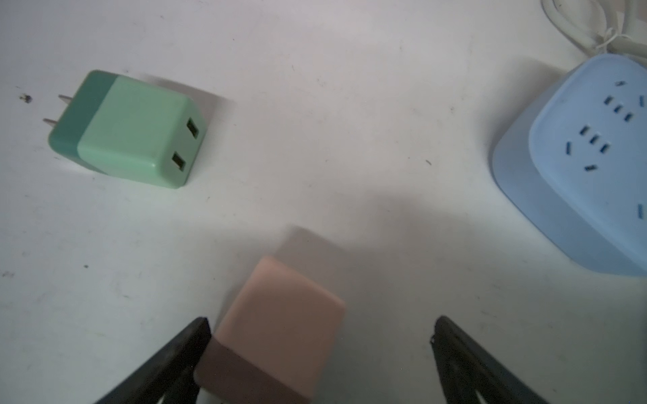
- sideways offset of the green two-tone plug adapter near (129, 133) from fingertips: left by 0.082 meters
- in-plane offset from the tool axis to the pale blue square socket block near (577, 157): right by 0.132 meters, then up by 0.053 meters
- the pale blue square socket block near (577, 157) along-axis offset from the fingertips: 0.049 meters
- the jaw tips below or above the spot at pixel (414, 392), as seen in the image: above
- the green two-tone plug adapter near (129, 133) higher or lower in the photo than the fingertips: higher
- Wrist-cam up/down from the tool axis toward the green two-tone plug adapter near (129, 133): up
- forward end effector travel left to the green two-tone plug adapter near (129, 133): 0.038 meters
